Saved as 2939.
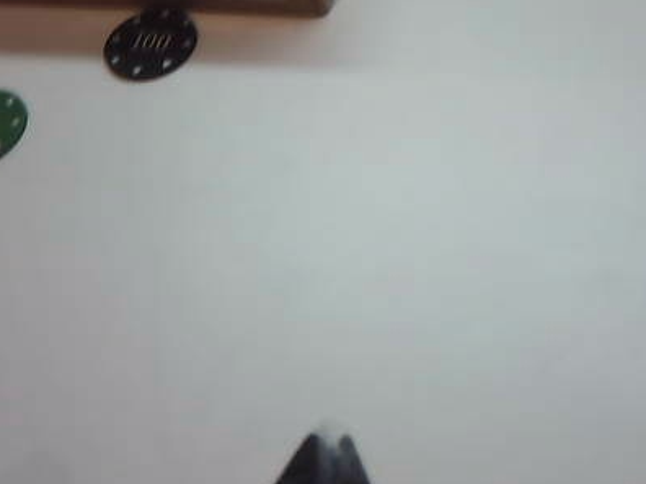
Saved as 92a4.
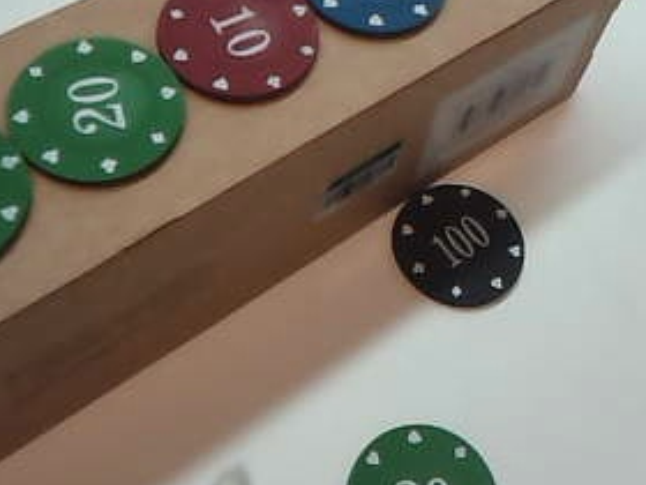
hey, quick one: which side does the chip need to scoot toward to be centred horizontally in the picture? left
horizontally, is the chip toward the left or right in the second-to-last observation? left
